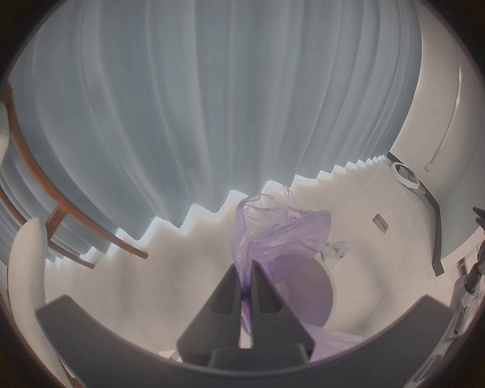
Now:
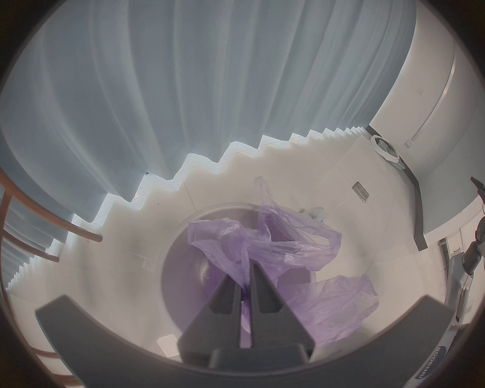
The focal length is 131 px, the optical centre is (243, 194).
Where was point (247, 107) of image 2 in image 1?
[282, 153]
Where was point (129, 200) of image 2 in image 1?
[179, 226]
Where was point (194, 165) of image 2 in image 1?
[235, 200]
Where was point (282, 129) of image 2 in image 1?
[311, 168]
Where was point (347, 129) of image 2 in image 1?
[368, 159]
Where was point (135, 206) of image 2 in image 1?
[181, 231]
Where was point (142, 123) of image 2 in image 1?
[203, 169]
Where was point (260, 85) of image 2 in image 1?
[294, 136]
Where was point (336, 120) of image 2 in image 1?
[357, 152]
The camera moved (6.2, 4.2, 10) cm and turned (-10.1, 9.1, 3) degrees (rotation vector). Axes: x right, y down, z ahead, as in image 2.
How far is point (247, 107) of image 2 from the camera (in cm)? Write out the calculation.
Same point in image 1: (282, 153)
Lens distortion: too large to triangulate
Estimated depth: about 45.9 cm
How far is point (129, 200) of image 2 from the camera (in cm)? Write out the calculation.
Same point in image 1: (179, 226)
Lens distortion: too large to triangulate
Estimated depth: about 38.4 cm
